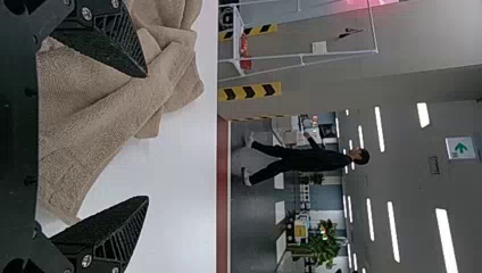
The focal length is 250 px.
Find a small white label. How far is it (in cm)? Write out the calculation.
Pixel: (460, 149)
Edges: (460, 138), (461, 158)
Size in pixels = √((461 − 460)² + (158 − 138)²) = 20 px
True size ≈ 21.5 cm
Distance from the camera = focal length × true size / size in pixels = 250 × 21.5 / 20 = 268.8 cm
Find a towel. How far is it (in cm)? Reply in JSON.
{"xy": [105, 107], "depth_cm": 24.3}
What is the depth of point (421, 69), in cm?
195.6
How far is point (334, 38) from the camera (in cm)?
221.5
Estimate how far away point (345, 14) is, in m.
2.235
